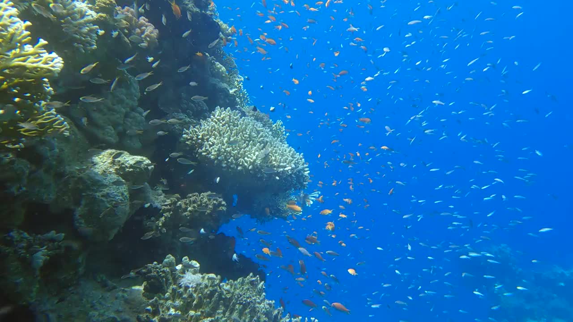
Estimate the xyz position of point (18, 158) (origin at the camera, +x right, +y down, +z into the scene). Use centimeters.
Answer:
(-301, -3, 303)

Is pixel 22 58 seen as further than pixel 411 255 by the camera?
No

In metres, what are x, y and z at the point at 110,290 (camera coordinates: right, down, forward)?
(-2.75, 2.03, 4.23)

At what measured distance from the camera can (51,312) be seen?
3.15m

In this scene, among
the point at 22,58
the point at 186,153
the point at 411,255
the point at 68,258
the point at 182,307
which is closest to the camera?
the point at 22,58

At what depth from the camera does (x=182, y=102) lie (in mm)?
7449

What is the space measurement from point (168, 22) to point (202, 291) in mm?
6985

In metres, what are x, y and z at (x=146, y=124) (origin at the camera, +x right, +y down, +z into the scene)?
(-3.15, -0.82, 6.07)

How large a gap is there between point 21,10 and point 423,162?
17.2 meters

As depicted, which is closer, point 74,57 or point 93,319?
point 93,319

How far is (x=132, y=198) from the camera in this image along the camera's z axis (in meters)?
4.91

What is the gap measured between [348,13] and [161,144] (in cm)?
1363

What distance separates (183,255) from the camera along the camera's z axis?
20.4 feet

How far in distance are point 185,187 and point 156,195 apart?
0.88m

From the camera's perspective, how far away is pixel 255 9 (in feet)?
216

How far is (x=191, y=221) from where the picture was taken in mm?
5992

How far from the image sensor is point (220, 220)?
6824mm

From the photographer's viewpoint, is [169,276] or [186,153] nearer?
[169,276]

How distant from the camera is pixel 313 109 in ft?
256

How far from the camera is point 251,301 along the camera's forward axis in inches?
222

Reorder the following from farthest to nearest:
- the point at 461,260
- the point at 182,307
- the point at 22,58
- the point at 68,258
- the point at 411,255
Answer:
the point at 411,255
the point at 461,260
the point at 182,307
the point at 68,258
the point at 22,58

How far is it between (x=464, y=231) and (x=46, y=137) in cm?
5654

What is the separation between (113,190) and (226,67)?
7341mm
